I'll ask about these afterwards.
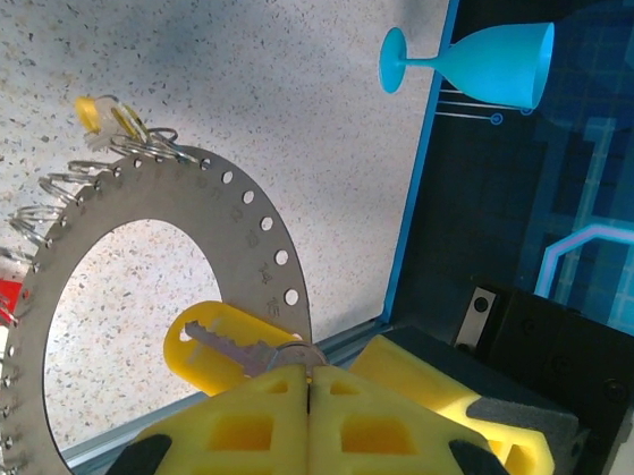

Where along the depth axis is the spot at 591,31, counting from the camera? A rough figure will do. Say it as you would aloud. twenty-four inches
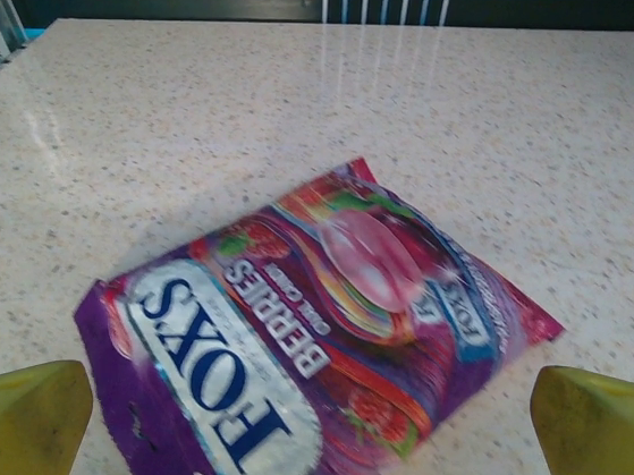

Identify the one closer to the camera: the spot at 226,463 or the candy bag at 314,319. the spot at 226,463
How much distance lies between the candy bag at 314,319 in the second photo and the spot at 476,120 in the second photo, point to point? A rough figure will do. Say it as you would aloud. eight inches
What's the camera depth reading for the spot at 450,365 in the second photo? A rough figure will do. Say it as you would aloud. six inches
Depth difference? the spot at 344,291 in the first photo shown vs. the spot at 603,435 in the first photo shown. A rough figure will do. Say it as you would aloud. seventeen inches
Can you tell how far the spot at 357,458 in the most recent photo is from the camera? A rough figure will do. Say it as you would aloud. five inches
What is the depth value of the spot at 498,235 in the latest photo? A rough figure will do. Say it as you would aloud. nine inches
